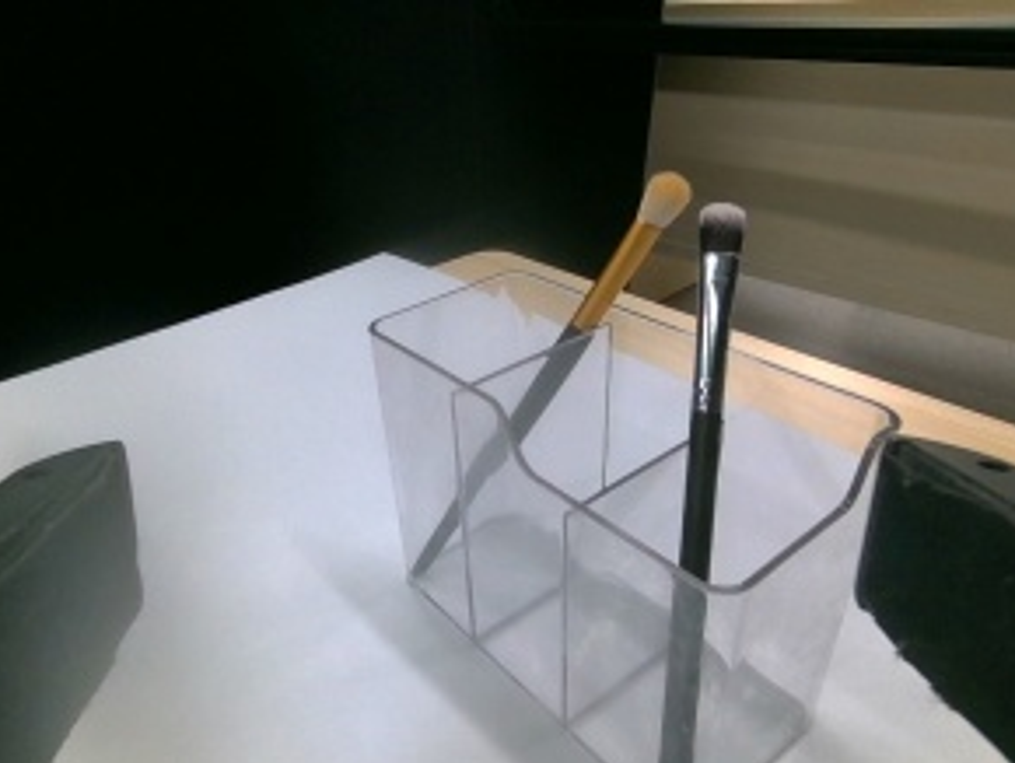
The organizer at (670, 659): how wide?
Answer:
12.8 centimetres or so.
